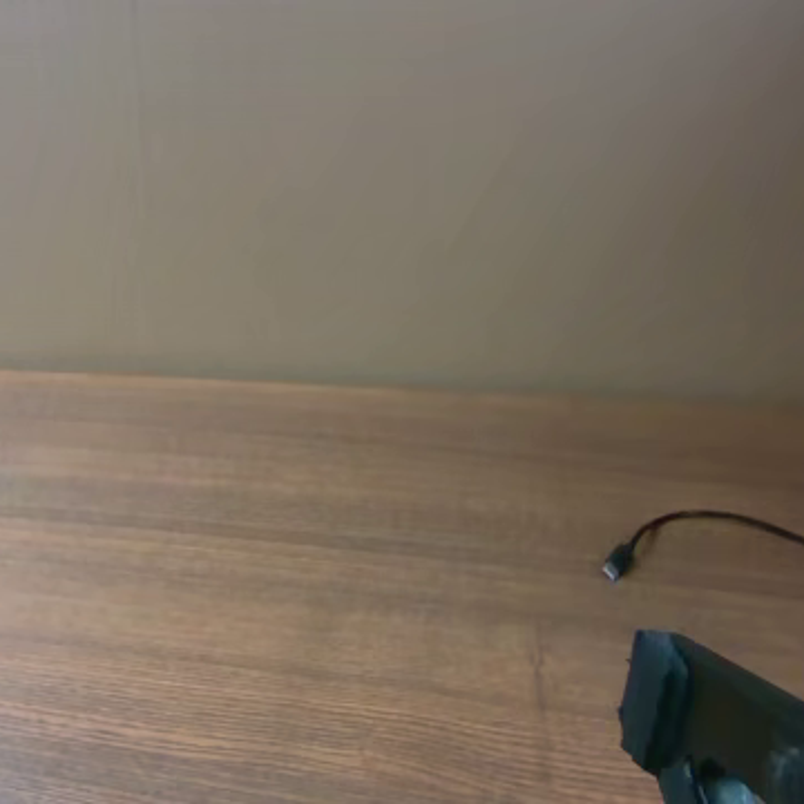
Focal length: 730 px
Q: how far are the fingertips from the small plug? Approximately 36.4 cm.
